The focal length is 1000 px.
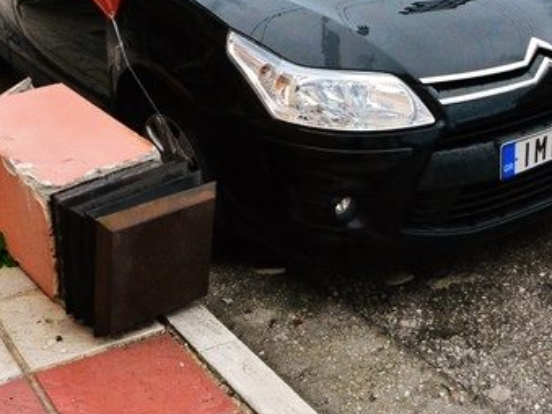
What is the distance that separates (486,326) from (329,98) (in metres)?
1.00

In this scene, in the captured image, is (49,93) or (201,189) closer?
(201,189)

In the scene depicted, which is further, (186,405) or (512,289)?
(512,289)

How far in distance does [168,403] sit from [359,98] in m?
1.18

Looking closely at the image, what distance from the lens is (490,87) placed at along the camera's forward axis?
348 cm

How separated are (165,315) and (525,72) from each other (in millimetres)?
1513

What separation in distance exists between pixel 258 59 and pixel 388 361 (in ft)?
3.70

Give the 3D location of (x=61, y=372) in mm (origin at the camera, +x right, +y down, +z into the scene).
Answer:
(-699, 537, 3248)

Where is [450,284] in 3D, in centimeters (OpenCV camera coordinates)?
(66, 29, 392)

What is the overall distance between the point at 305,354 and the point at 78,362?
789 millimetres

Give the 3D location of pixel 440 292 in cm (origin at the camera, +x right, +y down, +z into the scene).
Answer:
(61, 32, 388)

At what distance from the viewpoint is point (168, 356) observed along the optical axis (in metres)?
3.35

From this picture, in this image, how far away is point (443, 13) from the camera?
3.70 metres

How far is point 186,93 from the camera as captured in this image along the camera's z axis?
3.76 metres

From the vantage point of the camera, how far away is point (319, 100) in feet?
11.2

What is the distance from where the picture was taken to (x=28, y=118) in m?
3.94

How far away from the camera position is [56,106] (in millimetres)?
4034

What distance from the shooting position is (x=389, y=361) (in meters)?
3.50

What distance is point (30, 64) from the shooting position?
535cm

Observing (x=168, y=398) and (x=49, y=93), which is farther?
(x=49, y=93)

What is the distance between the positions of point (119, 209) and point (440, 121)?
1108mm
